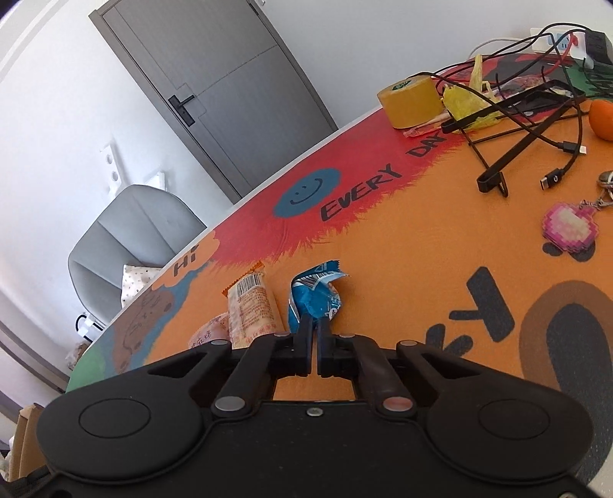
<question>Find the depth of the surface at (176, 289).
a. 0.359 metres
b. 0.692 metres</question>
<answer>a</answer>
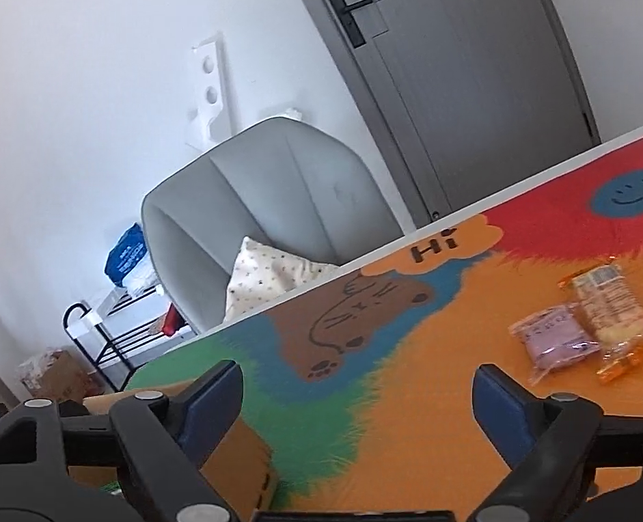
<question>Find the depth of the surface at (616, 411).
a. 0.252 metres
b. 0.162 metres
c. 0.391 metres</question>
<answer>a</answer>
